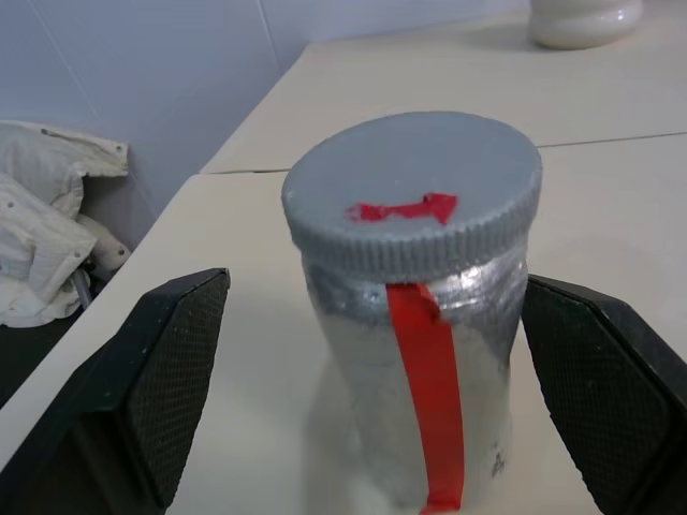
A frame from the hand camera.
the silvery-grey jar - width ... 4.1 centimetres
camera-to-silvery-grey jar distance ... 7.6 centimetres
